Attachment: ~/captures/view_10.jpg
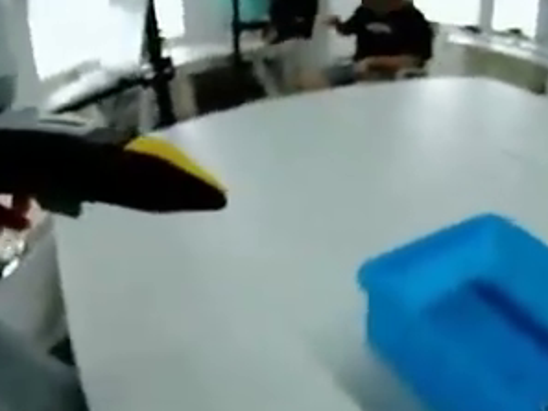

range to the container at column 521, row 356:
18.8 centimetres
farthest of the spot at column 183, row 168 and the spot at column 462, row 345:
the spot at column 462, row 345
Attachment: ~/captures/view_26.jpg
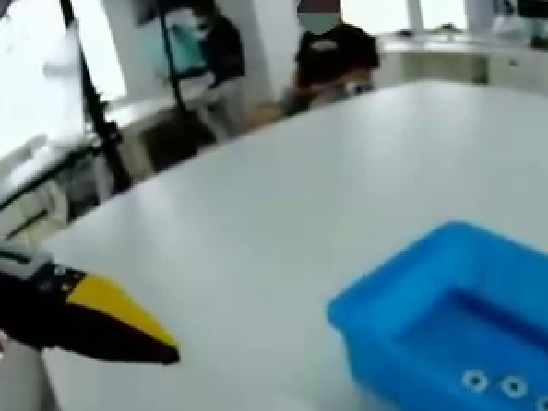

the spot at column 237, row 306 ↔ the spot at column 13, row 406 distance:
63.4 centimetres
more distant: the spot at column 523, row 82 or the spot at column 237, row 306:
the spot at column 523, row 82
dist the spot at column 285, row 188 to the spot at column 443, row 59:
314.0 centimetres
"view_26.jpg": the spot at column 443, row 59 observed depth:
301.4 centimetres
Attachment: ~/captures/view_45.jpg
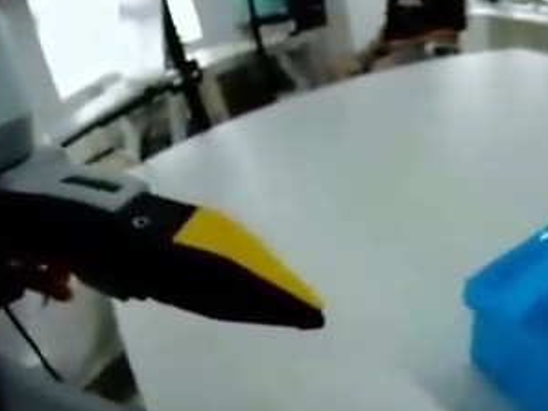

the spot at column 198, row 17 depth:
386.2 centimetres
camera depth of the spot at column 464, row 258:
25.1 centimetres
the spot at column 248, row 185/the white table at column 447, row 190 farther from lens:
the spot at column 248, row 185
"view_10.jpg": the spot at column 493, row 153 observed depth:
48.5 centimetres
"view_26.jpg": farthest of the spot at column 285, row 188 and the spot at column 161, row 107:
the spot at column 161, row 107
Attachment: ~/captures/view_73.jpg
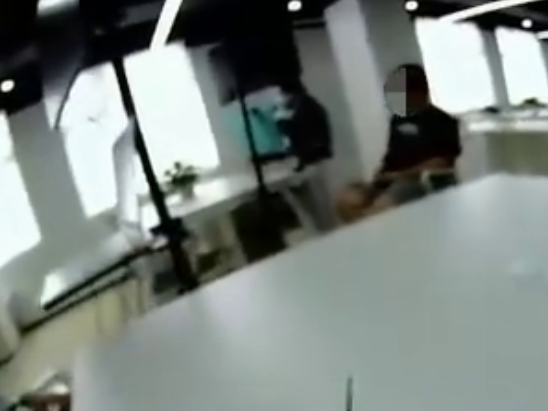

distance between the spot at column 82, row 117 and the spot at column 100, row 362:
402.1 centimetres
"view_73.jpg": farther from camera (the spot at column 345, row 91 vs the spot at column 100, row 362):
the spot at column 345, row 91
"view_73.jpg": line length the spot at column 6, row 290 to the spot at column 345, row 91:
442.9 centimetres
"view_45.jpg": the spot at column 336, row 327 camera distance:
23.0 centimetres
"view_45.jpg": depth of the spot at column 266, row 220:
36.6 centimetres
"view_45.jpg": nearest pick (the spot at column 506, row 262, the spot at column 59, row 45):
the spot at column 506, row 262
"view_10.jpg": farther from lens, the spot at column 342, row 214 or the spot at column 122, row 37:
the spot at column 122, row 37
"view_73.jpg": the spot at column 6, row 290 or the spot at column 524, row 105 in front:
the spot at column 6, row 290
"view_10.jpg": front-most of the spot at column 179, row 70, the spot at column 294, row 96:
the spot at column 294, row 96
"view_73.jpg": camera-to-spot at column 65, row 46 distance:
70.5 centimetres
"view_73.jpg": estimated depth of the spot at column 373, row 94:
383.0 centimetres
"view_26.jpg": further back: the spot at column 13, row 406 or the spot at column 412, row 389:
the spot at column 13, row 406
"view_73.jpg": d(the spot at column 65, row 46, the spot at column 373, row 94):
352.0 centimetres
